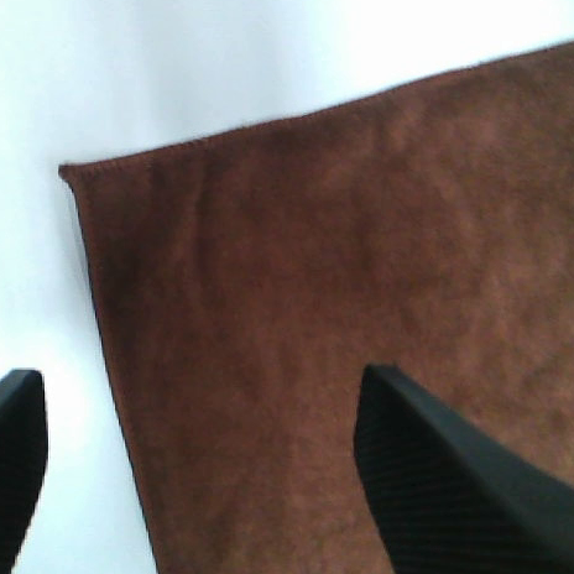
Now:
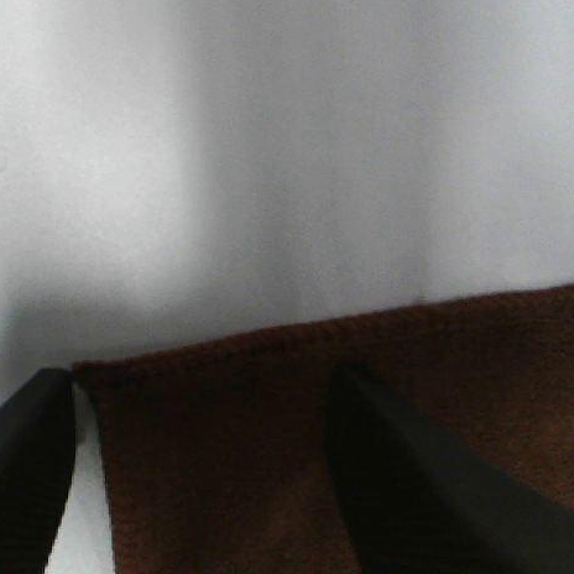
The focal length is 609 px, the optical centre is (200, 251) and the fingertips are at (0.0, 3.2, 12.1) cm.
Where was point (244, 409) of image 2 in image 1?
[154, 190]
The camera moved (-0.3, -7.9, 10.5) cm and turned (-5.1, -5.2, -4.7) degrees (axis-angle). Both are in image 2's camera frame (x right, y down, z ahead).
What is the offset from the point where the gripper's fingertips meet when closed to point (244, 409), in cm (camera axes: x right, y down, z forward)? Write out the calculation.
Same point in image 1: (154, 190)
Lens distortion: small
Without the rotation = (154, 190) rotated by (5.1, 5.2, 4.7) degrees = (217, 133)
Shift in y = 133 − 409 = -276 px
Pixels from centre = 133 − 251 = -118 px
Depth = (focal length × move down − pixels from centre × move ahead) ÷ shift = (609 × (-7.9) − (-118) × 10.5) ÷ (-276) = (-4811.1 − (-1239)) ÷ (-276) = -3572.1 ÷ (-276) = 12.9 cm
Right of the camera = (x − centre x) × depth ÷ focal length = (244 − 200) × 12.9 ÷ 609 = 0.9 cm
Down from the camera = (y − centre y) × depth ÷ focal length = (409 − 251) × 12.9 ÷ 609 = 3.3 cm
From the fingertips = (right, down, depth) − fingertips = (0.9, 3.3, 12.9) − (0.0, 3.2, 12.1) = (0.9, 0.1, 0.8) cm
Would closing now pinch that exact spot? maybe
